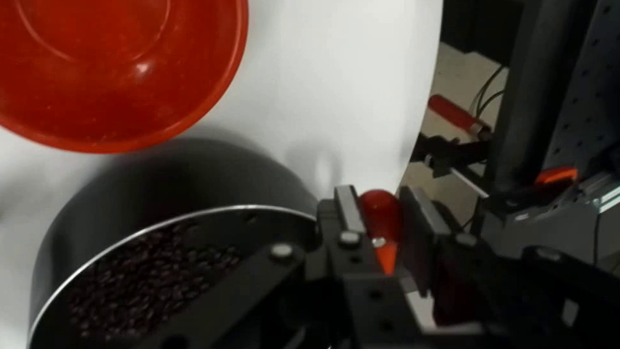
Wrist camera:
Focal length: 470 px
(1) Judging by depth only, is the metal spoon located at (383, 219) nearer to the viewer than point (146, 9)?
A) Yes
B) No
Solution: A
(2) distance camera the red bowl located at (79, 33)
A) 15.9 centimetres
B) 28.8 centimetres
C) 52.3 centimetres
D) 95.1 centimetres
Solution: B
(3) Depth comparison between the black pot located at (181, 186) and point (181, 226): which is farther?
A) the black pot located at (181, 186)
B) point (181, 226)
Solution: B
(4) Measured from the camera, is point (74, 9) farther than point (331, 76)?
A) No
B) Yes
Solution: A
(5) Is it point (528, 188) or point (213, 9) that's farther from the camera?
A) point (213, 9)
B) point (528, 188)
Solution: B
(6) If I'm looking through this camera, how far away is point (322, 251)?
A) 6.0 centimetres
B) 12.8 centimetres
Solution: B
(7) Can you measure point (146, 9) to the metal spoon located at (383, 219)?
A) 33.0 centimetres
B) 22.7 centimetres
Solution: B
